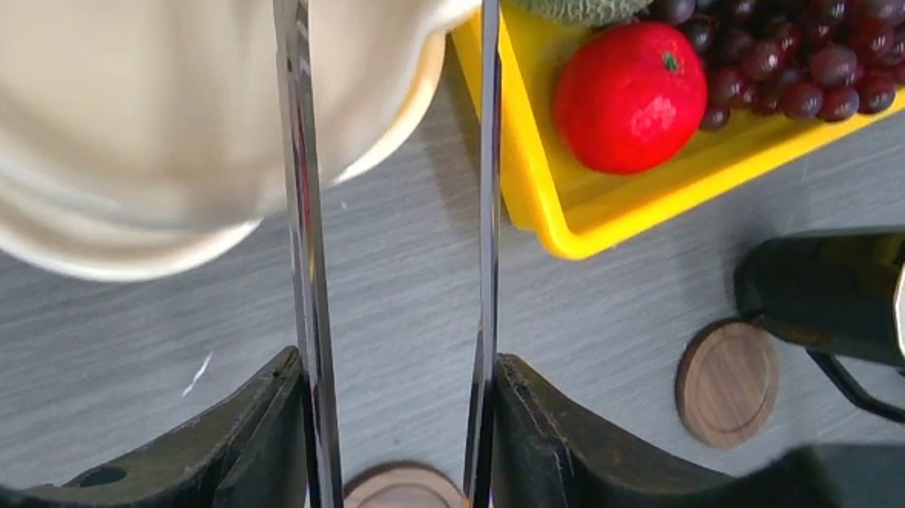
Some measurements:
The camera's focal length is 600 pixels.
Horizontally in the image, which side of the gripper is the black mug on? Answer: Right
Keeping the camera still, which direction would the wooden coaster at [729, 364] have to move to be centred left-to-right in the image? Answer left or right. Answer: Left
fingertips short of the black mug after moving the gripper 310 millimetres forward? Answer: No
